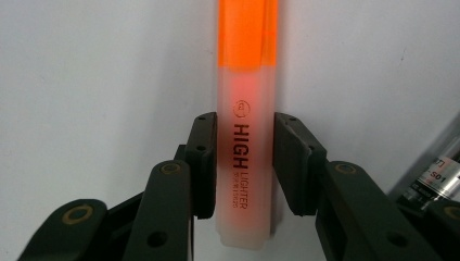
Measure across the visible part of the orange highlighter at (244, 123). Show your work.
True span ≈ 2.0 cm
Opposite edges: (218, 123), (273, 124)
Span in pixels = √((273 − 218)² + (124 − 123)²) = 55 px
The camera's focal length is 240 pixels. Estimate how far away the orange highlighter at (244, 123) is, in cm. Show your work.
Distance = focal length × true span / span in pixels = 240 × 2.0 / 55 = 8.7 cm
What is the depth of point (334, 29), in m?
0.096
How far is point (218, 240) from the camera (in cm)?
12.5
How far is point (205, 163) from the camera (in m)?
0.072
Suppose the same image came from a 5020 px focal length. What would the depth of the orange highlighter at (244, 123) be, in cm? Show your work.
Distance = focal length × true span / span in pixels = 5020 × 2.0 / 55 = 182.5 cm
